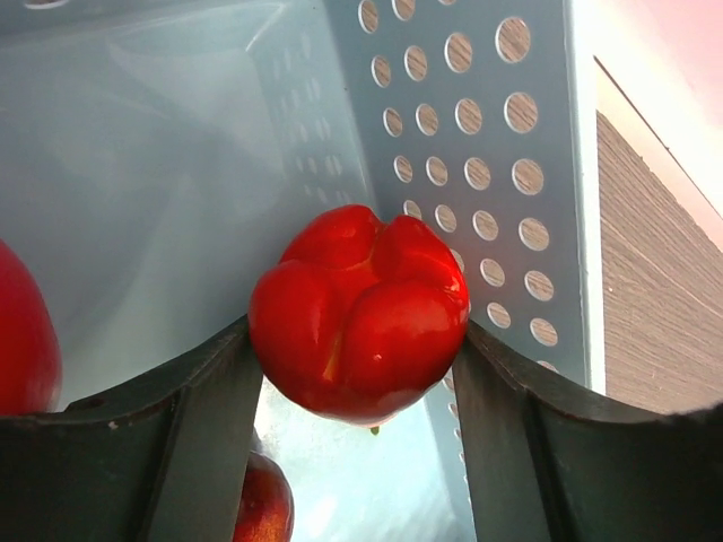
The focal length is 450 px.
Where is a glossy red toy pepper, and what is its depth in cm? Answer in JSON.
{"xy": [359, 313], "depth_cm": 11.0}
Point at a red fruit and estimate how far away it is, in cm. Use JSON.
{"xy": [20, 328], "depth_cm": 8.7}
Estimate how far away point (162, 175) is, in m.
0.124
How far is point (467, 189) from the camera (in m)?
0.119
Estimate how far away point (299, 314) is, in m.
0.111
